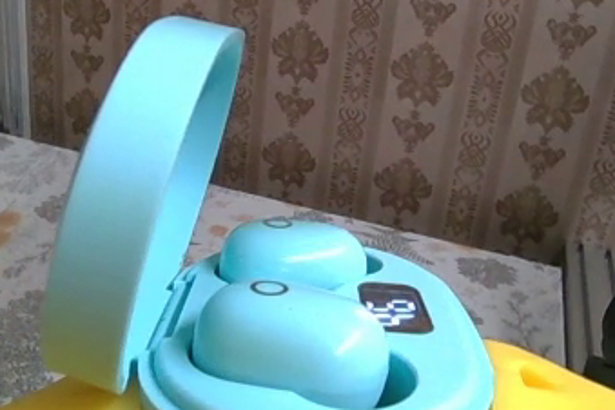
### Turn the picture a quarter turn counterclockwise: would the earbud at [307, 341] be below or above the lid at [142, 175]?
above

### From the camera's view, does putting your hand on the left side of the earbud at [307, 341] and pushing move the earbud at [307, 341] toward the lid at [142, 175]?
no

